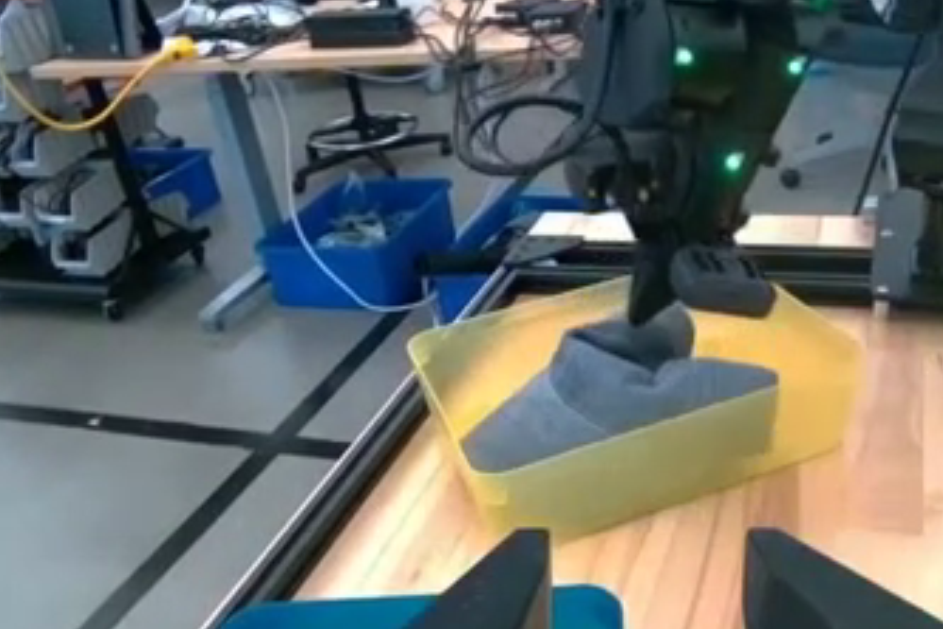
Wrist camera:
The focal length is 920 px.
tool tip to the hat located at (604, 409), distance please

40.5 cm, roughly.

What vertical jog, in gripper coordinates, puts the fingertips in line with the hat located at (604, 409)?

The gripper should go 11.6 cm down.

